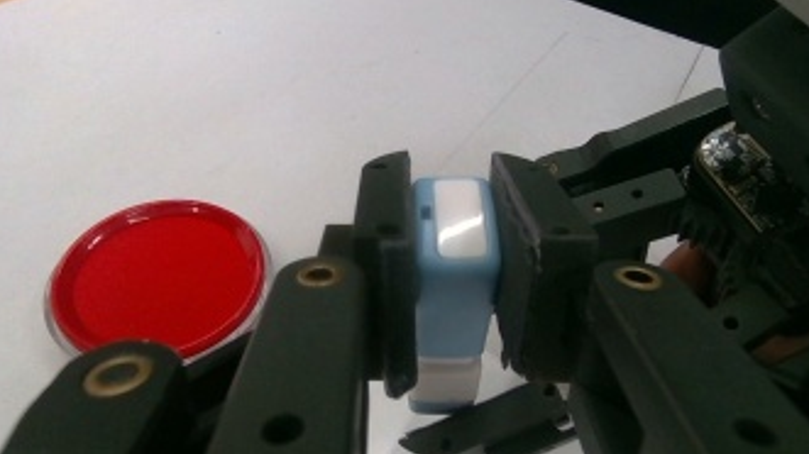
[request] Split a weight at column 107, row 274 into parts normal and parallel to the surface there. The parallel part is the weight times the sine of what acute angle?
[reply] Approximately 2°.
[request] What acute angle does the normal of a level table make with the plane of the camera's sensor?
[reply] Approximately 47°.
